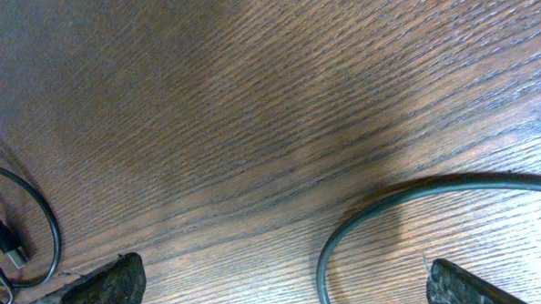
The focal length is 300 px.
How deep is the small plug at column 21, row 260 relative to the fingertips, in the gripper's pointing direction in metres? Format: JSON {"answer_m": 0.083}
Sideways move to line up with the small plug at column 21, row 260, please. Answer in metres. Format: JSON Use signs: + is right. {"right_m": -0.185}
